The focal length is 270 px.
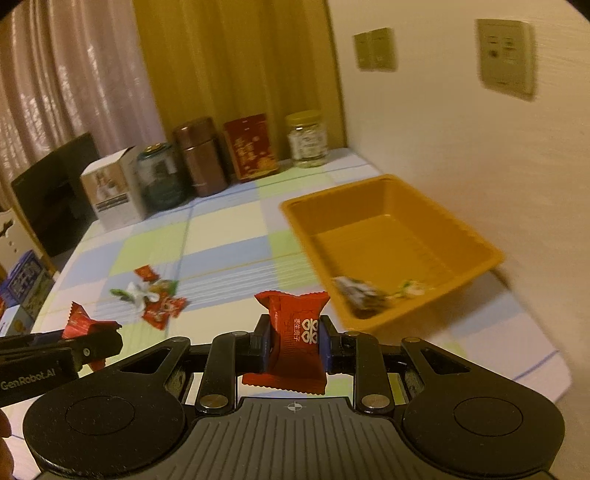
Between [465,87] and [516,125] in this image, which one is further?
[465,87]

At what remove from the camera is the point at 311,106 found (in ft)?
2.295

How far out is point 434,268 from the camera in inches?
13.99

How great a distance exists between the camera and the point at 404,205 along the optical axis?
1.415 feet

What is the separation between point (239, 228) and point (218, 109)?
0.372 metres

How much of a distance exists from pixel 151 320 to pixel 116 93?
1.513 meters

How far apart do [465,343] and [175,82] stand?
816 mm

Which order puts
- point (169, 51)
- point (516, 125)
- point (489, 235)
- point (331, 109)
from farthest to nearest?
1. point (331, 109)
2. point (169, 51)
3. point (489, 235)
4. point (516, 125)

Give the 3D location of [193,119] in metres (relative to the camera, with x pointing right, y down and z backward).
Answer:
(-0.273, -0.366, -0.649)

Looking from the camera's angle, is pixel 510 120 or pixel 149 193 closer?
pixel 510 120

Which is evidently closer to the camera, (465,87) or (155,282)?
(465,87)

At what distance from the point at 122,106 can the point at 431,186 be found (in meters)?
1.622

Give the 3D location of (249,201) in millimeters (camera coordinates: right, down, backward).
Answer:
(-102, -123, -616)

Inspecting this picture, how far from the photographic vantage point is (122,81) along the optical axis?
1.107 meters

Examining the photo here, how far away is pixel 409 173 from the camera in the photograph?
499 mm

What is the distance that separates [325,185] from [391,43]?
347 millimetres

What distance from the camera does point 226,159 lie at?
698mm

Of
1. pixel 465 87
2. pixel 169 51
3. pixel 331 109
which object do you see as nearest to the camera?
pixel 465 87

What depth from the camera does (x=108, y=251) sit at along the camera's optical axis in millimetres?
569

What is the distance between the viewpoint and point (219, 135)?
2.219ft

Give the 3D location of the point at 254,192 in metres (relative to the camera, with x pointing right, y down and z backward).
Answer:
(-0.097, -0.149, -0.648)

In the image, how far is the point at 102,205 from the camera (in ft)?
1.965

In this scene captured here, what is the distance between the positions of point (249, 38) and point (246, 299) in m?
0.648
